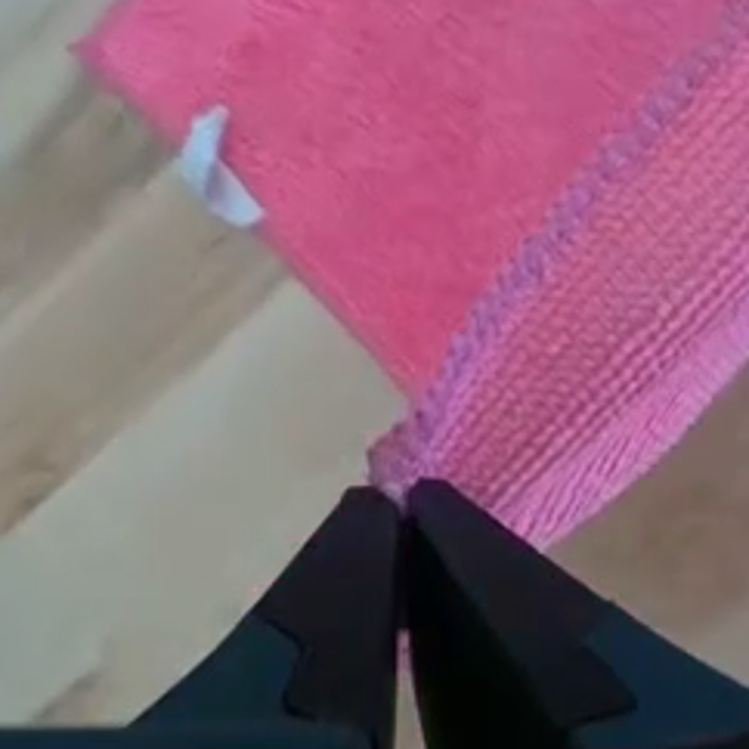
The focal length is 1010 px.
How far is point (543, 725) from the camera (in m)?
0.061
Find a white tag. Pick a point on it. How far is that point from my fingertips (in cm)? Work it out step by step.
Where the fingertips would meet: pixel (393, 529), depth ≈ 11.0 cm
White tag: pixel (208, 165), depth ≈ 25.6 cm
Ahead = object depth − fingertip depth = 25.6 − 11.0 = 14.6 cm
Right of the fingertips ≈ -3.3 cm
Down from the fingertips ≈ -6.7 cm
Total distance = √(ahead² + right² + down²) = √(14.6² + (-3.3)² + (-6.7)²) = 16.4 cm
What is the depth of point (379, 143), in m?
0.247
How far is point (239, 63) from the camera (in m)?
0.251
